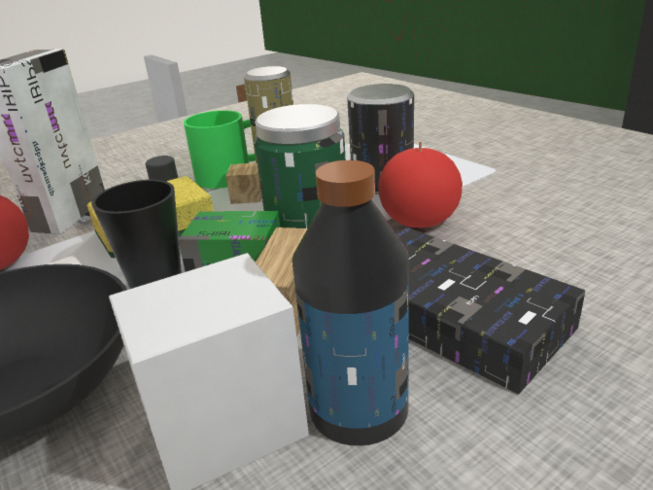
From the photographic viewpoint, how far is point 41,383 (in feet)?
1.327

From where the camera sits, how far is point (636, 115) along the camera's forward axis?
2.281 metres

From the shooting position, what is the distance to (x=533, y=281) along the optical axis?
1.369 feet

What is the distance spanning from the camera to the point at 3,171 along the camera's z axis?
81.1 cm

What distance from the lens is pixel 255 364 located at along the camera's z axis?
0.307 meters

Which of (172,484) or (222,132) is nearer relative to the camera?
(172,484)

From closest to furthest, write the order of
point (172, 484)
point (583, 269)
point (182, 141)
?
point (172, 484) < point (583, 269) < point (182, 141)

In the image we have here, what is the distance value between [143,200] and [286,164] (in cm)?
13.6

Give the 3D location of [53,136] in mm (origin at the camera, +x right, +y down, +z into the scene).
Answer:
(-288, -115, 603)

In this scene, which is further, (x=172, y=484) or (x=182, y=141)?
(x=182, y=141)

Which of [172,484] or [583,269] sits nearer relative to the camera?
[172,484]

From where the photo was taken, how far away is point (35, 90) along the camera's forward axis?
574 mm

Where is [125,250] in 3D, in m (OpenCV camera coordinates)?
(-0.168, 0.005, 0.477)

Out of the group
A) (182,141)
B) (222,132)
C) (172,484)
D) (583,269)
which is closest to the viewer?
(172,484)

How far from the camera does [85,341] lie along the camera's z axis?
435mm

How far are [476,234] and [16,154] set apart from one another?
0.472 meters

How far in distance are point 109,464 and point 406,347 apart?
0.193 meters

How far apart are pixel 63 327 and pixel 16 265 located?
0.530ft

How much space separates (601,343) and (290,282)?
22.8cm

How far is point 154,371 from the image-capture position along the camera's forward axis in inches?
10.97

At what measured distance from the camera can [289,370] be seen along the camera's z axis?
320 mm

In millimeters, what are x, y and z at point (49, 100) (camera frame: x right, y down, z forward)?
(-289, -150, 593)

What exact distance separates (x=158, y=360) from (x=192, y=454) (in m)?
0.069
